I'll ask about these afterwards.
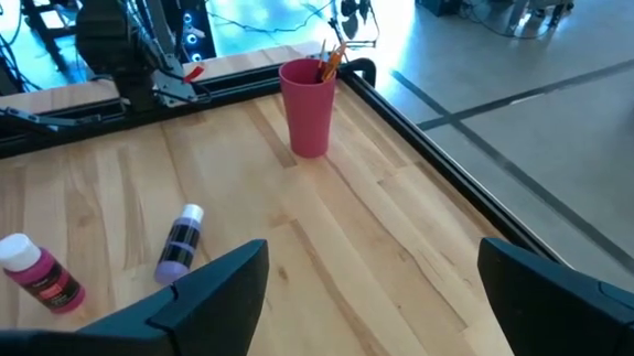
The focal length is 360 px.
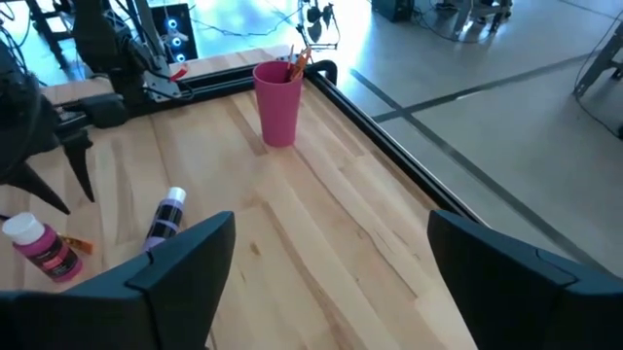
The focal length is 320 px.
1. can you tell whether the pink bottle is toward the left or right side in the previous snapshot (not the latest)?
left
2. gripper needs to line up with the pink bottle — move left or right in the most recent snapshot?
left
